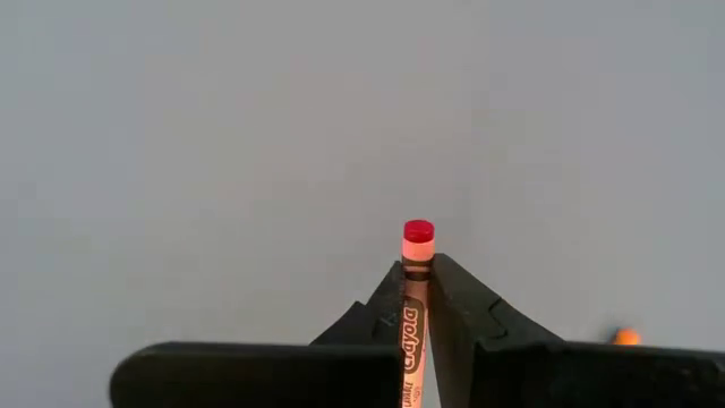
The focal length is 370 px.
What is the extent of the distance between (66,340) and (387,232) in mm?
174

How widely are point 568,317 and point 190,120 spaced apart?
0.22m

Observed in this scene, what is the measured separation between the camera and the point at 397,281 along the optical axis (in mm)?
83

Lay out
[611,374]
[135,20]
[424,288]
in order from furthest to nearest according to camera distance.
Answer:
[135,20] > [424,288] > [611,374]

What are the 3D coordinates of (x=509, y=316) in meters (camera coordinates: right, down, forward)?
(0.026, 0.020, 0.066)

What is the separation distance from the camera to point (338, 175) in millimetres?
185

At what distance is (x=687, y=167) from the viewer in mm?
187

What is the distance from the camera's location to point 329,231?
186mm

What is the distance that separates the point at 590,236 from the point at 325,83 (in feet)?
0.51

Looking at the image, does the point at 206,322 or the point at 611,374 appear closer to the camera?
the point at 611,374

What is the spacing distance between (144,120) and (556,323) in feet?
0.77

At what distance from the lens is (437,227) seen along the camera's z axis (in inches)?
7.35

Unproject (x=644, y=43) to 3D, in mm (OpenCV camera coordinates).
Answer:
(142, -83, 185)

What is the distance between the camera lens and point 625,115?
7.31 inches

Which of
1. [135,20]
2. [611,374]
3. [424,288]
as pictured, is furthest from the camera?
[135,20]

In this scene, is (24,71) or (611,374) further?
(24,71)

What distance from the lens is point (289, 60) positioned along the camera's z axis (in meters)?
0.18

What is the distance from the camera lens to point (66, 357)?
187 millimetres

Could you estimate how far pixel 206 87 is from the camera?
0.602 ft

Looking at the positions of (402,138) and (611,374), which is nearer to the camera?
(611,374)

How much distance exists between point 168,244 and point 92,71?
9.5cm

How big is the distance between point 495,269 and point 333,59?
13.4cm

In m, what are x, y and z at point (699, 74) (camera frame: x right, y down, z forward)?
(0.170, -0.068, 0.185)
